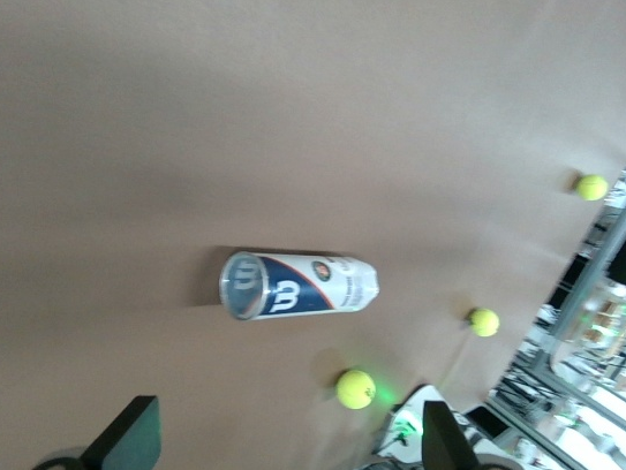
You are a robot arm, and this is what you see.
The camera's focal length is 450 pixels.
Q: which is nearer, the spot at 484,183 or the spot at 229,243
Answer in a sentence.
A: That's the spot at 229,243.
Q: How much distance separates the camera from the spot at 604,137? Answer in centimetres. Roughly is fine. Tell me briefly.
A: Estimated at 116cm.
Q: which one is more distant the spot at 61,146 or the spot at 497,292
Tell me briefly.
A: the spot at 497,292
